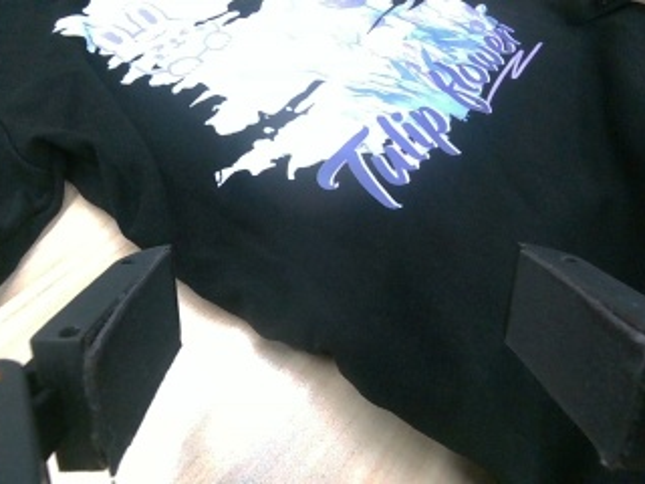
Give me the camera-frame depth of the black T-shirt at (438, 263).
0.161 metres

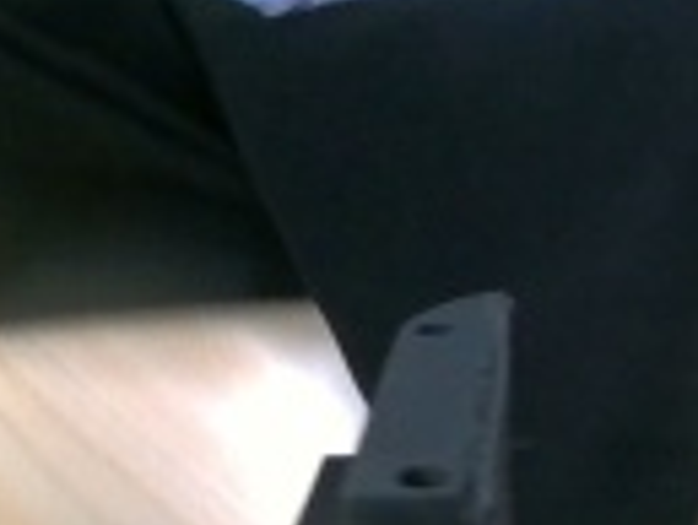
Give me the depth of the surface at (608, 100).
0.167 metres

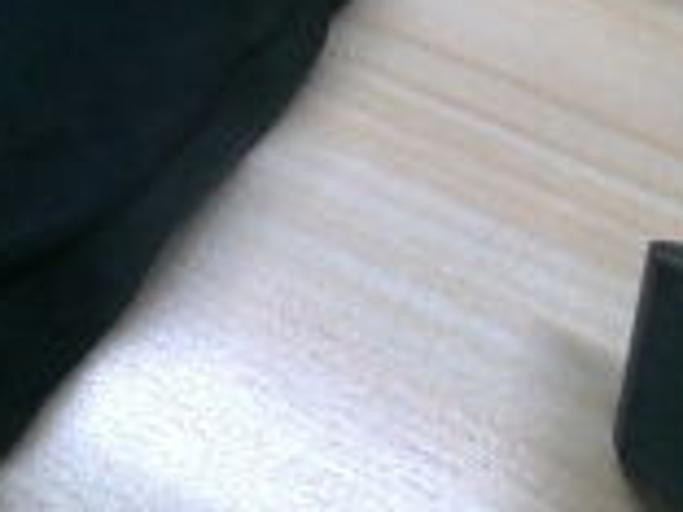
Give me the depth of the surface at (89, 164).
0.107 metres

